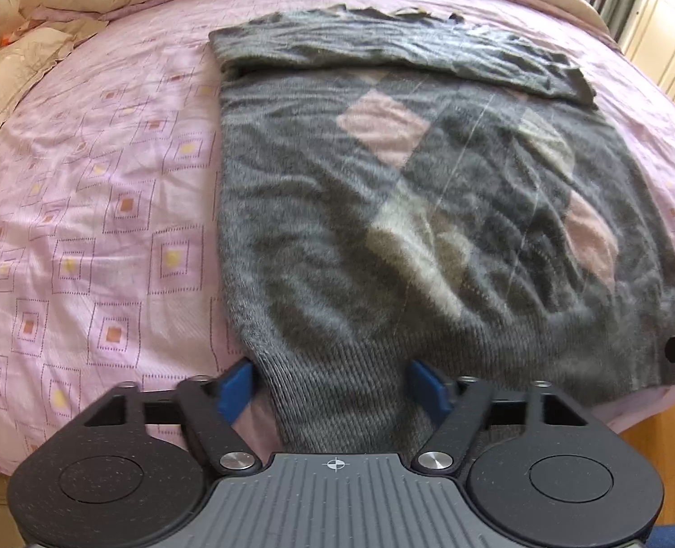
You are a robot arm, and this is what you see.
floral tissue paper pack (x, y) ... Not in frame
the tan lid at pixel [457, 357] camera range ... Tan lid not visible
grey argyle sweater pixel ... [339, 237]
